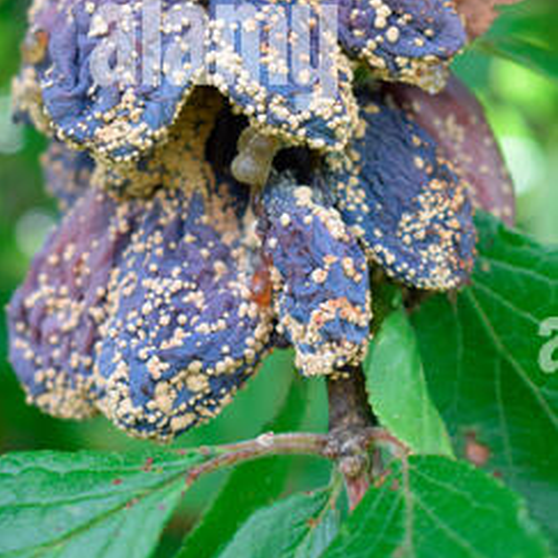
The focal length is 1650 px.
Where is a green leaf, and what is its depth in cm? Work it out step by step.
Location: (437, 522)
Endpoints: (341, 529), (531, 522)
Size in pixels = sqrt((531 - 341)**2 + (529 - 522)**2) = 190 px
Actual size ~ 2.4 cm
Depth = focal length * actual size / size in pixels = 1650 * 2.4 / 190 = 20.8 cm
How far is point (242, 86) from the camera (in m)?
0.21
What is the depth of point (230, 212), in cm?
22.8
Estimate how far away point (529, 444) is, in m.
0.24
